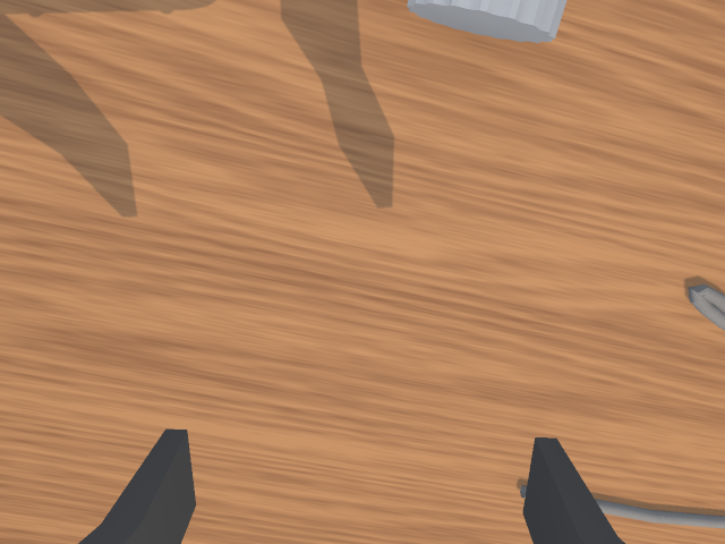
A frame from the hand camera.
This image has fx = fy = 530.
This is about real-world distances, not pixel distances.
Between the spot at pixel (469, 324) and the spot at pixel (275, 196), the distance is 3.1 inches.
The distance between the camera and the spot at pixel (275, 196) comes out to 6.6 inches.
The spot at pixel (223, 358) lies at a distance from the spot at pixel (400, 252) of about 2.8 inches.
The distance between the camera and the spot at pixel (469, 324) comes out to 7.4 inches.
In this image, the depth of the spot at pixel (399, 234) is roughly 6.9 inches.
